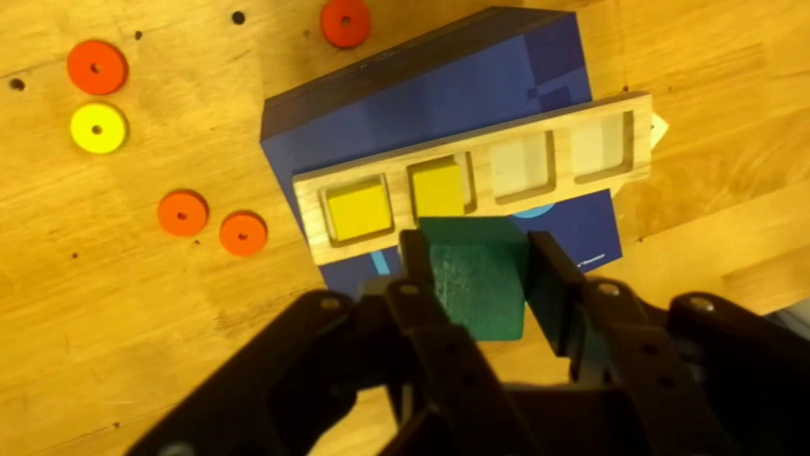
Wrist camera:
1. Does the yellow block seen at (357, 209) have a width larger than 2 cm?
Yes
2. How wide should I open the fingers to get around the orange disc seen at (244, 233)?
3.7 cm
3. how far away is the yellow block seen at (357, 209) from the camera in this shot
30.6 cm
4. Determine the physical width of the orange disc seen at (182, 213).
3.7 cm
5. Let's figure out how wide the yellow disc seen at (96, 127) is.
3.8 cm
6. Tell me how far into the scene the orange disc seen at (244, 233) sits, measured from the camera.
43.6 cm
